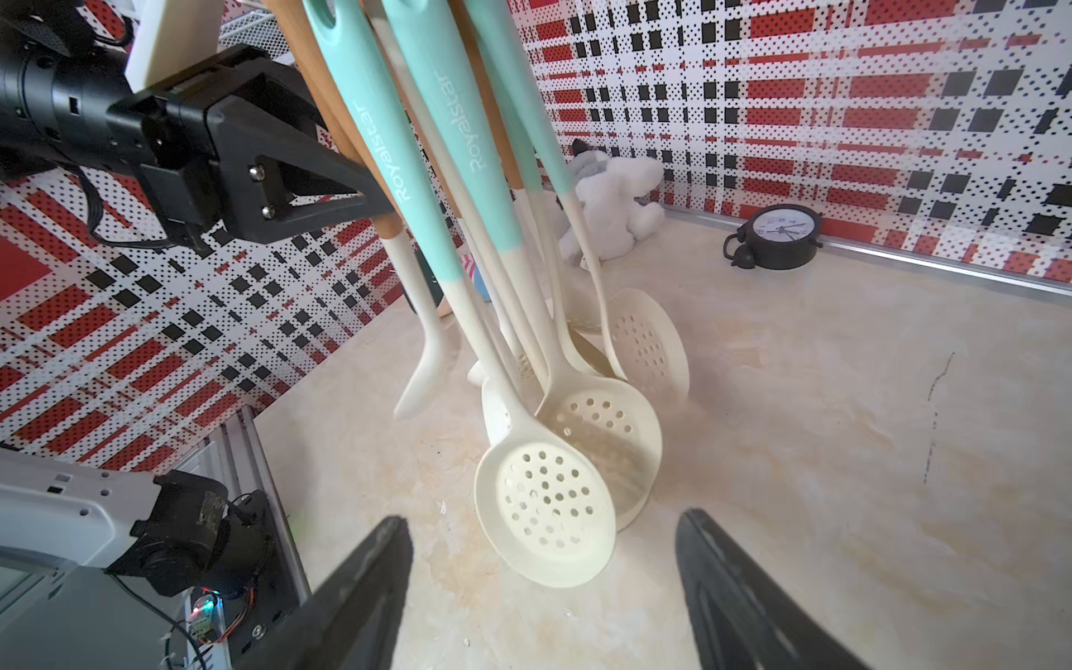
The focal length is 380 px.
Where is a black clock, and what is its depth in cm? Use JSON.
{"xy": [776, 235], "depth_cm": 50.9}
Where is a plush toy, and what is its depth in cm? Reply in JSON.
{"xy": [616, 180], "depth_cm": 56.5}
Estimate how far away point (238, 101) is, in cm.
17.2
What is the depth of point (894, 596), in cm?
28.3
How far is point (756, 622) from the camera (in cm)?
6.3
